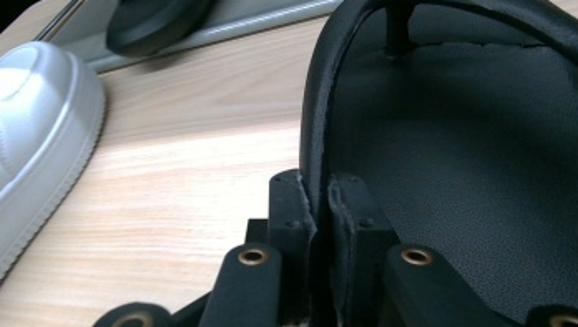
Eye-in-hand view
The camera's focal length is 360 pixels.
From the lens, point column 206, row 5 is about 0.293 m away.
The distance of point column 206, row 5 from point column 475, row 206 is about 0.259 m.
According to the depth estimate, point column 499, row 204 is 0.115 m from the camera.
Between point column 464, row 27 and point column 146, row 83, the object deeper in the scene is point column 146, row 83.
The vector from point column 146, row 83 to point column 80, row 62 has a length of 0.054 m.
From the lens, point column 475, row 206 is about 0.118 m away.
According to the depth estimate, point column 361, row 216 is 0.078 m from the camera.
